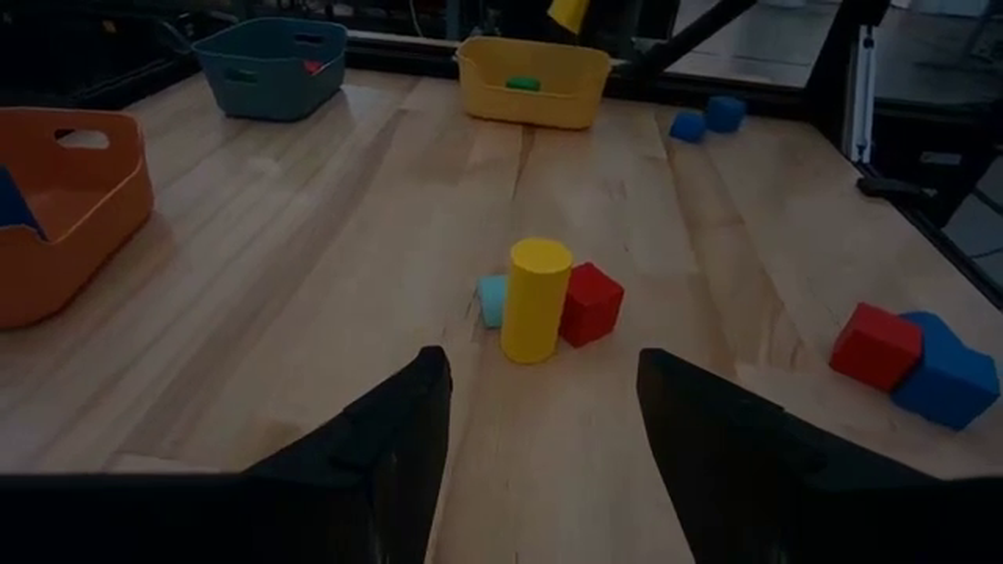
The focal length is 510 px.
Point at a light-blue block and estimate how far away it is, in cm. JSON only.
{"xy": [492, 300], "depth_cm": 27.7}
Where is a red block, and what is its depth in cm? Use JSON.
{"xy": [590, 303], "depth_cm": 25.6}
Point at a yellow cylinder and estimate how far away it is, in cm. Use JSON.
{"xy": [536, 298], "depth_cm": 23.4}
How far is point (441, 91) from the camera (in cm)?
57.8
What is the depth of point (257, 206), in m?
0.36
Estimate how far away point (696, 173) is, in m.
0.46
